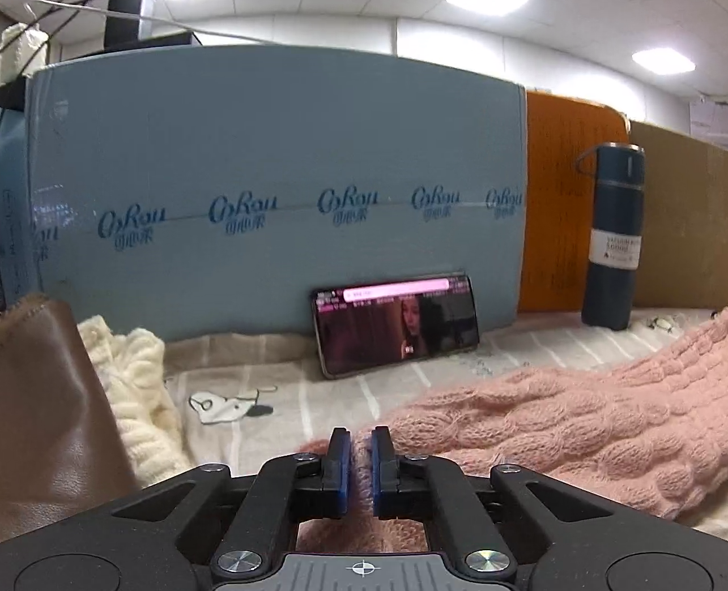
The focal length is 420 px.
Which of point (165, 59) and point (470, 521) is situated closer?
point (470, 521)

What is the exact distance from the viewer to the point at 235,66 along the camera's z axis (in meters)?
0.281

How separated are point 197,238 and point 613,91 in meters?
5.609

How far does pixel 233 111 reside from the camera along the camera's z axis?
289 mm

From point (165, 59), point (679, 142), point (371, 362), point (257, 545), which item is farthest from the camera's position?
point (679, 142)

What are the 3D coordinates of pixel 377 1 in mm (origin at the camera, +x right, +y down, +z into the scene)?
(121, -2683, 3185)

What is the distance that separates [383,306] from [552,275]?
269 mm

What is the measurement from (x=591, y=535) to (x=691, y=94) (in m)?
6.666

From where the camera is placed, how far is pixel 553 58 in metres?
3.928

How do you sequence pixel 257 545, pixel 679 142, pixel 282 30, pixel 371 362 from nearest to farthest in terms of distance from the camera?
1. pixel 257 545
2. pixel 371 362
3. pixel 679 142
4. pixel 282 30

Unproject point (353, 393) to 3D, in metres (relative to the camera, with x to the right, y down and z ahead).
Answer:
(-0.007, 0.070, 0.301)

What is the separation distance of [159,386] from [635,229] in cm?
50.0

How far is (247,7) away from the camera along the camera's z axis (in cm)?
308.0

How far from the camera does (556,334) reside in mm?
438

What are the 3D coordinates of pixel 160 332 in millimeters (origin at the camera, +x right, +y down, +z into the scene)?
(-155, 26, 298)

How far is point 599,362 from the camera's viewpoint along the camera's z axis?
36.0 centimetres

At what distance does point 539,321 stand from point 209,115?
41.3cm

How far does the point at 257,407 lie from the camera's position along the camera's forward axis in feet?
0.885

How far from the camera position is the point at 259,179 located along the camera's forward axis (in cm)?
30.9

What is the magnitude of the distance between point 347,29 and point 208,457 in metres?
4.195

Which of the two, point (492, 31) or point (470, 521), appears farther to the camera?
point (492, 31)

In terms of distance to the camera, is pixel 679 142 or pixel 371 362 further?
pixel 679 142

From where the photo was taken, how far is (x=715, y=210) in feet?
1.688
